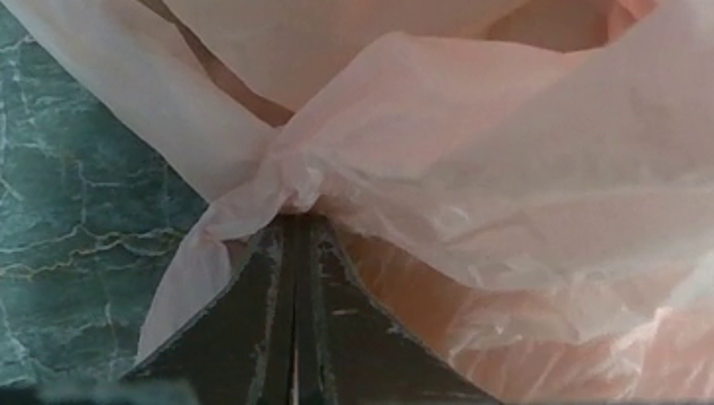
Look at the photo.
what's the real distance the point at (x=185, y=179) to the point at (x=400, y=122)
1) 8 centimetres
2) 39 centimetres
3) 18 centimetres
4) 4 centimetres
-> 4
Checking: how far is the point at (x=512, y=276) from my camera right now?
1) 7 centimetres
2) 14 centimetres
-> 2
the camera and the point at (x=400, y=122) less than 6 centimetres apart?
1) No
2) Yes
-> 1
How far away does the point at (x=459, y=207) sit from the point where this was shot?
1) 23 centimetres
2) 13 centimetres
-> 2
